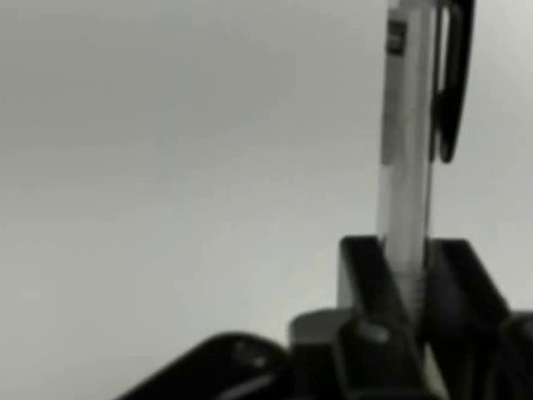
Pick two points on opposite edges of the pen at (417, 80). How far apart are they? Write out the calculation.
Physical size ≈ 1.6 cm
Endpoints: (384, 78), (464, 83)
Size in pixels = √((464 - 384)² + (83 - 78)²) = 80 px
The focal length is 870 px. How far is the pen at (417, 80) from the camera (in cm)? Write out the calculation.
Depth = focal length · physical size / size in pixels = 870 · 1.6 / 80 = 17.4 cm
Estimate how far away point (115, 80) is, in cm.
37.8
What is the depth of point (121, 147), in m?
0.374
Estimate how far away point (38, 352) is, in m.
0.360
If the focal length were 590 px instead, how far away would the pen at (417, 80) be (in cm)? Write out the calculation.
Depth = focal length · physical size / size in pixels = 590 · 1.6 / 80 = 11.8 cm
